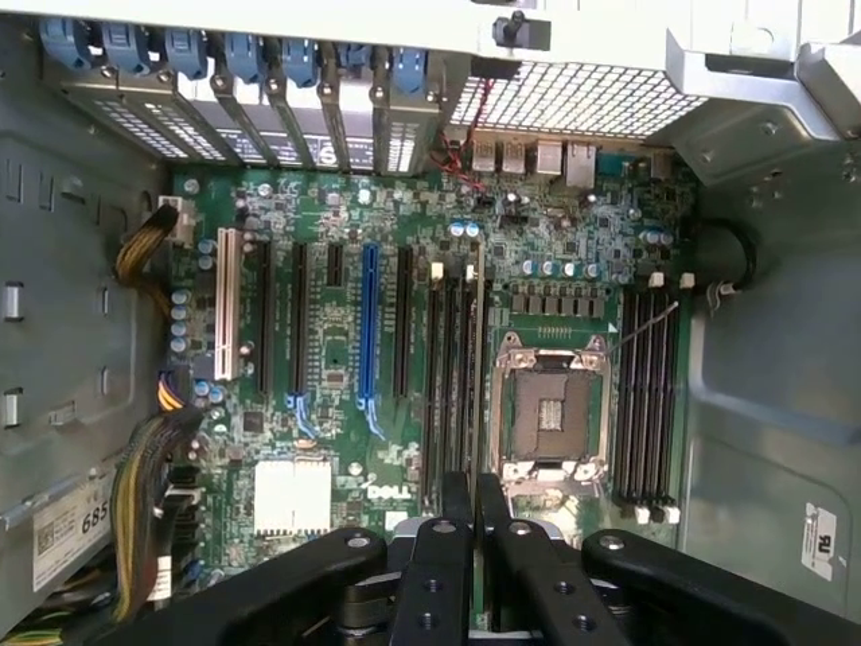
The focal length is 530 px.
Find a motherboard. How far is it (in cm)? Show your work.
Position in the image: (381, 335)
Edge pixels: (187, 372), (684, 354)
Size in pixels = √((684 − 187)² + (372 − 354)²) = 497 px
Actual size ≈ 30.8 cm
Depth = focal length × actual size ÷ size in pixels = 530 × 30.8 ÷ 497 = 32.8 cm
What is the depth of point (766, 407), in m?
0.276
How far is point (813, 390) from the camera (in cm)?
24.5
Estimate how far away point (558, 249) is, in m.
0.331
